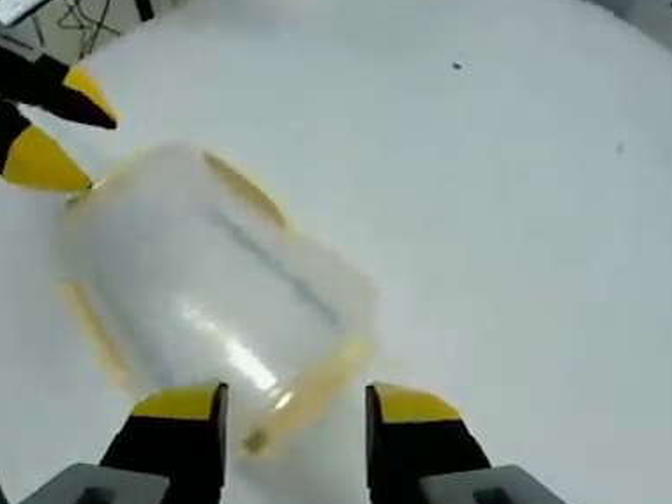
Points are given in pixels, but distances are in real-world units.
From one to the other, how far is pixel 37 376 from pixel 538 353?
1.137 ft

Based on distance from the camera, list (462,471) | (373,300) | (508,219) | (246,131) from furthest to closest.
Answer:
(246,131), (508,219), (373,300), (462,471)

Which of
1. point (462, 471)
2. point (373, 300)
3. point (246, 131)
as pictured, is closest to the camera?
point (462, 471)

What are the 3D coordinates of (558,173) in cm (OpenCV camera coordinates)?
(20.2, -6.5, 28.8)

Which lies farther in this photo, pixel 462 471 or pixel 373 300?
pixel 373 300

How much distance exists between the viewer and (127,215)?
272 millimetres

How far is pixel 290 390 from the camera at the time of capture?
204mm

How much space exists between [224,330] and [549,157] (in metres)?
0.308

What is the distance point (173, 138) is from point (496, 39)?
0.430 m

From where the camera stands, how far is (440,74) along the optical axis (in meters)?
0.363

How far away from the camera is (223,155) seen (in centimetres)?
30.3

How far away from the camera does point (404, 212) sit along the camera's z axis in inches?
10.56

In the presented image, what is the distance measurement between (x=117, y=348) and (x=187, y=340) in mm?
53

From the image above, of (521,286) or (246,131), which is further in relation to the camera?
(246,131)

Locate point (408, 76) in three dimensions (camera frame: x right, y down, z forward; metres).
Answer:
(0.081, -0.183, 0.360)

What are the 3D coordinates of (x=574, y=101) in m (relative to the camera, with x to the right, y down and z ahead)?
(0.285, -0.166, 0.346)

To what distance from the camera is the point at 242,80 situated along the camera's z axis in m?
0.365

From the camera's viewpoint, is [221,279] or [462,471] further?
[221,279]

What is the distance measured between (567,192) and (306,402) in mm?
265

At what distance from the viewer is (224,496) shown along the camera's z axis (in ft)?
0.560

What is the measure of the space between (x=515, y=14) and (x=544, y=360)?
553 mm

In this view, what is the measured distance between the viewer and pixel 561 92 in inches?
13.95

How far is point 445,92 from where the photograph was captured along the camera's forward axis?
346 millimetres
